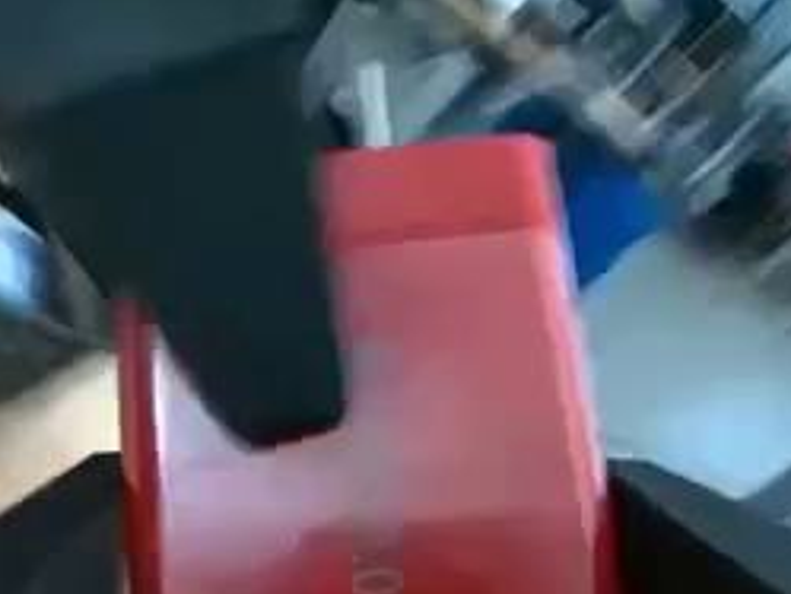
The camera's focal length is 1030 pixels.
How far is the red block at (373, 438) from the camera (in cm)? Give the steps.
Real size ≈ 4.1 cm
Edges: (128, 463), (590, 417)
Size in pixels = √((590 - 128)² + (463 - 417)²) = 464 px
Depth = focal length × real size / size in pixels = 1030 × 4.1 / 464 = 9.1 cm
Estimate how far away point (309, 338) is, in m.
0.087
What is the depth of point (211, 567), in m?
0.088
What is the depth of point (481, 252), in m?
0.095
